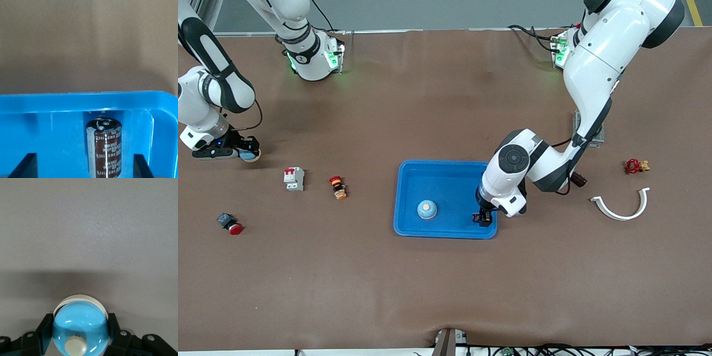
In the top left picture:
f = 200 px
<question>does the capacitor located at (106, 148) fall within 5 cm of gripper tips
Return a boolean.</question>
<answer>true</answer>
